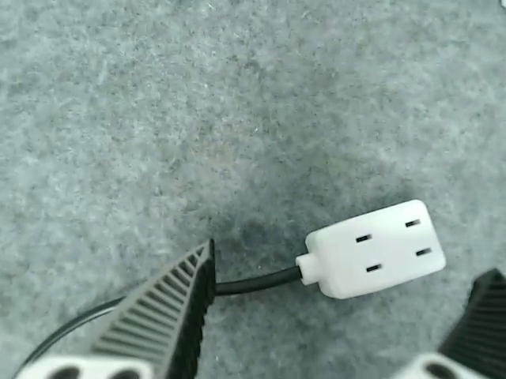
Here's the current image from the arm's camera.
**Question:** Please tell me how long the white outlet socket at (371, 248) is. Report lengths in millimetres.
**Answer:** 56

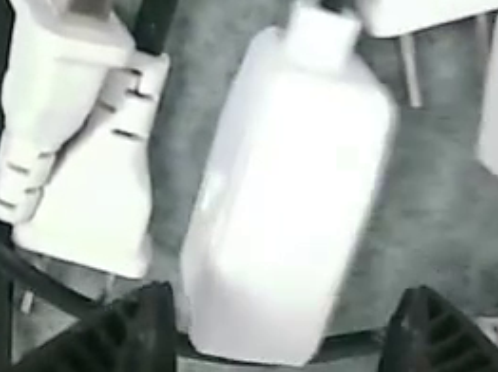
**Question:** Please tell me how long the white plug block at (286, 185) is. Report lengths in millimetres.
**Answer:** 58

